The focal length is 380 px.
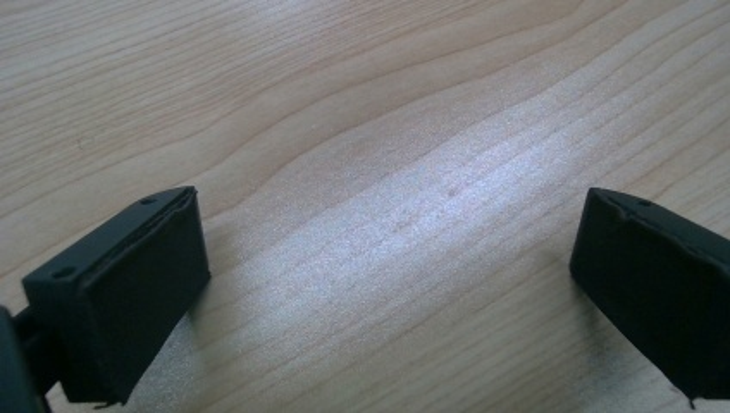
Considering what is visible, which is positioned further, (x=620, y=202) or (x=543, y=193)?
(x=543, y=193)

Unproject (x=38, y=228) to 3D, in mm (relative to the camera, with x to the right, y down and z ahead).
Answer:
(-89, 6, 101)

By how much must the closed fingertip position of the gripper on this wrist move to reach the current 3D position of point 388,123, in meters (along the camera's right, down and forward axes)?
(-0.003, -0.028, 0.004)

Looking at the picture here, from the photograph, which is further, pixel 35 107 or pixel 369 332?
pixel 35 107

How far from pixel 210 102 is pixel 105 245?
0.225 feet

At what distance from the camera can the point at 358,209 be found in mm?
105

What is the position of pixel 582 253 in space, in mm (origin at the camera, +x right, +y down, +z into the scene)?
(52, 11, 89)

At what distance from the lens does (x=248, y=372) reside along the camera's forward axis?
0.09 m

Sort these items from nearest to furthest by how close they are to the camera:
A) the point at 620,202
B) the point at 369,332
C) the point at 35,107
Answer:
the point at 620,202 → the point at 369,332 → the point at 35,107

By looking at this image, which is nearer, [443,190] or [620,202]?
[620,202]

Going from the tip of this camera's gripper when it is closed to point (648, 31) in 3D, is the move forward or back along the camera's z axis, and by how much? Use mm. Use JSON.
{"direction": "forward", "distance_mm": 22}

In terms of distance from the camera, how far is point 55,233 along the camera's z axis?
10.0cm

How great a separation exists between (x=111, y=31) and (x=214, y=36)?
0.04 meters

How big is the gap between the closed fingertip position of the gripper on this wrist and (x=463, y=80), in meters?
0.05

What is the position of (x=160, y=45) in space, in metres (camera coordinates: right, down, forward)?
(-0.069, -0.055, 0.125)

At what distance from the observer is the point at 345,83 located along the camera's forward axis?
0.398ft

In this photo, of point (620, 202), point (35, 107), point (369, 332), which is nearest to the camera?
point (620, 202)

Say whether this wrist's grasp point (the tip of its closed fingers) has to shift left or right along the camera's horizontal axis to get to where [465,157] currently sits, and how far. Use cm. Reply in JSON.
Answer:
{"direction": "right", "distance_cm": 2.0}

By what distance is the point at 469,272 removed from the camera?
10.0cm

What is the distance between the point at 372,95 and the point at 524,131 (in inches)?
1.92

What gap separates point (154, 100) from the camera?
0.384 feet

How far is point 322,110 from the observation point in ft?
0.38

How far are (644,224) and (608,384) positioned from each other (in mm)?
50

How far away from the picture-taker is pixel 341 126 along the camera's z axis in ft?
0.38

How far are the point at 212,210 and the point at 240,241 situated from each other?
1.2 cm

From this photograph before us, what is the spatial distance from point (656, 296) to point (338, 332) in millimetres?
66

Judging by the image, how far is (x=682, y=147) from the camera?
11.6 cm
